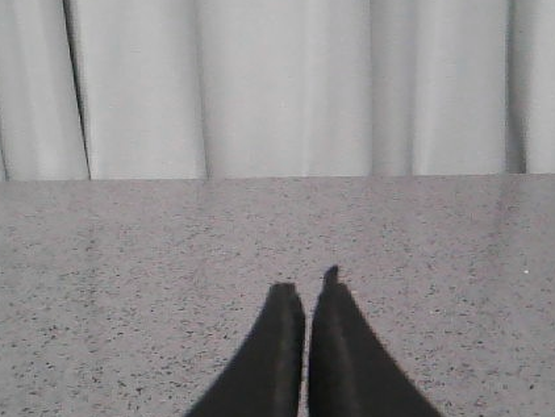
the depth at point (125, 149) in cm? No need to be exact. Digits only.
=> 60
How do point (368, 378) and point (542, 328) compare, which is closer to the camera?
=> point (368, 378)
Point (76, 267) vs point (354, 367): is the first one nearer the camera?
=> no
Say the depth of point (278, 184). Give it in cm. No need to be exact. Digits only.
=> 59
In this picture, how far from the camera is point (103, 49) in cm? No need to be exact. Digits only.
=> 56
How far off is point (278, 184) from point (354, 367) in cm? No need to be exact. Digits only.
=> 51
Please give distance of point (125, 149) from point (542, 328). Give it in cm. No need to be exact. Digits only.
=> 39
